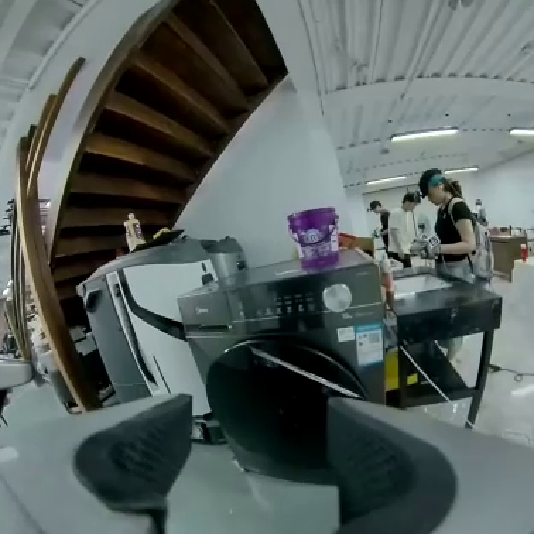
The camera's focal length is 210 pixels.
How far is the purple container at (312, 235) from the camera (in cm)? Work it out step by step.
True size ≈ 14.0 cm
Opposite edges: (294, 241), (338, 235)
Size in pixels = √((338 − 294)² + (241 − 235)²) = 44 px
Depth = focal length × true size ÷ size in pixels = 210 × 14.0 ÷ 44 = 66.8 cm
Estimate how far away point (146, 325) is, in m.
0.878
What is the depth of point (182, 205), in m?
2.044
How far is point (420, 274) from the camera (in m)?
1.346
